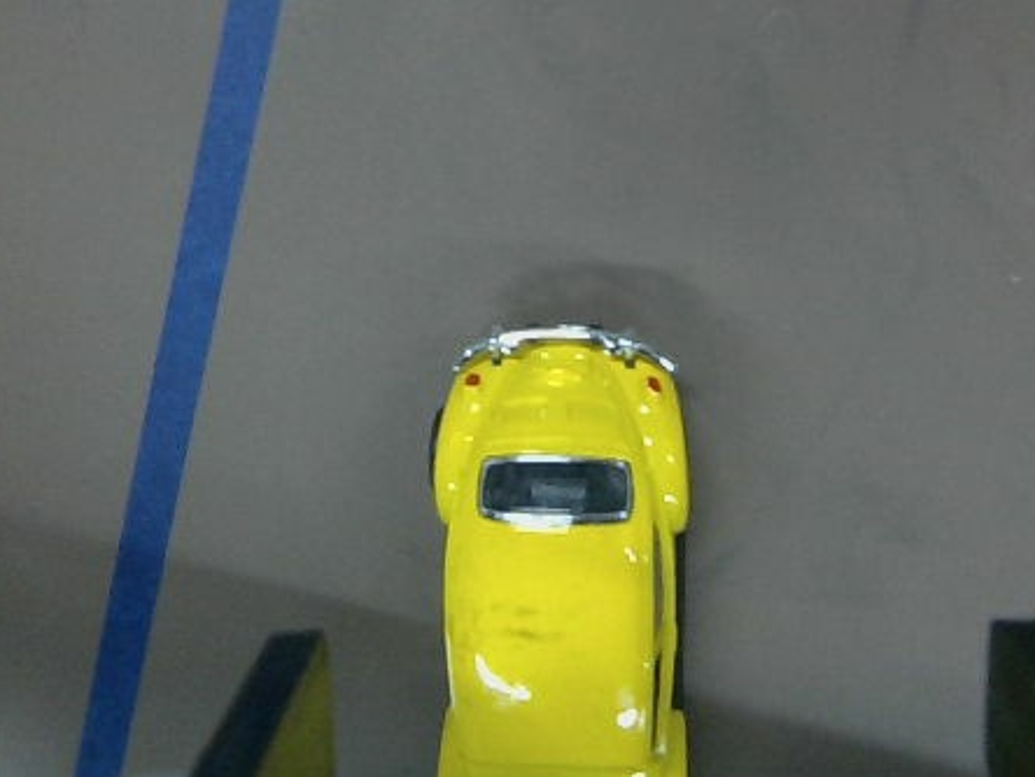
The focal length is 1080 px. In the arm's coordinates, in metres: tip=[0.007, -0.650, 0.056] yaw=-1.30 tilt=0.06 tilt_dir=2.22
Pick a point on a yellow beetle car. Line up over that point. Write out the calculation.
Yellow beetle car: pixel (558, 439)
Spot straight below the gripper: (651, 587)
Gap right in the image ≈ -0.016 m
Gap up in the image ≈ 0.024 m
Image right, in the arm's axes = (cos(yaw), sin(yaw)) = (cos(-1.30), sin(-1.30)) = (0.267, -0.964)
Image up, in the arm's axes = (-sin(yaw), cos(yaw)) = (0.964, 0.267)
Move = gap right × image right + gap up × image up = -0.016 × (0.267, -0.964) + 0.024 × (0.964, 0.267) = (0.019, 0.022) m
Goal = tip + move = (0.007, -0.650) + (0.019, 0.022) = (0.026, -0.628) m
Length of the move = √(0.019² + 0.022²) = 0.029 m
Lined up before the move (within 0.02 m)? 0.029 ≥ 0.02, so no
